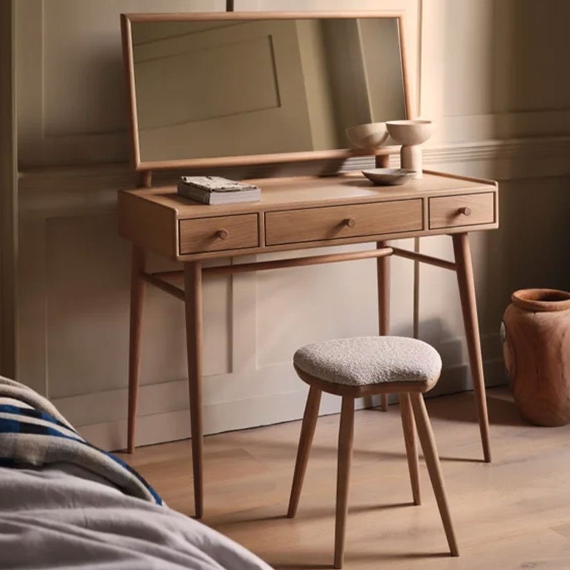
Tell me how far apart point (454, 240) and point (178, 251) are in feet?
3.66

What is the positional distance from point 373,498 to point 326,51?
4.72ft

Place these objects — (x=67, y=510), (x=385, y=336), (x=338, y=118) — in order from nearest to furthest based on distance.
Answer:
1. (x=67, y=510)
2. (x=385, y=336)
3. (x=338, y=118)

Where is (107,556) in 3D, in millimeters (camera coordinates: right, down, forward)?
(-234, 358, 2153)

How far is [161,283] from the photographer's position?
15.5 ft

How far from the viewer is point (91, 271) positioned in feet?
16.5

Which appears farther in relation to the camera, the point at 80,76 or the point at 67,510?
the point at 80,76

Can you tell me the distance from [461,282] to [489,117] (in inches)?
42.9

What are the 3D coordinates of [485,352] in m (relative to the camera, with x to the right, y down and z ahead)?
(0.76, 0.26, 6.20)

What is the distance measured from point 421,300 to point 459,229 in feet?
3.46

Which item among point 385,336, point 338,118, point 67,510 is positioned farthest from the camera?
point 338,118

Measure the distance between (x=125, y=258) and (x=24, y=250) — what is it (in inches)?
15.3

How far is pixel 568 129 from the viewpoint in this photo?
20.3ft

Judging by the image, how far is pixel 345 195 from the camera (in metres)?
4.70

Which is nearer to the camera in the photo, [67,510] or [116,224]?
[67,510]

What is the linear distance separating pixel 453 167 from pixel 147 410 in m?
1.47

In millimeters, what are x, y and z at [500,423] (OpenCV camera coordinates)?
(745, 480, 5638)

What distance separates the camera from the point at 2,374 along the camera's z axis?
481 cm

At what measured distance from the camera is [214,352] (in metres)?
5.38

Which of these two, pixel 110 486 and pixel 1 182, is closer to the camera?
pixel 110 486

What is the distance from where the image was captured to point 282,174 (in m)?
5.31

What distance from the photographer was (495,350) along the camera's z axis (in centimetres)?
624

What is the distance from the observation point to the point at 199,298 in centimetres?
447
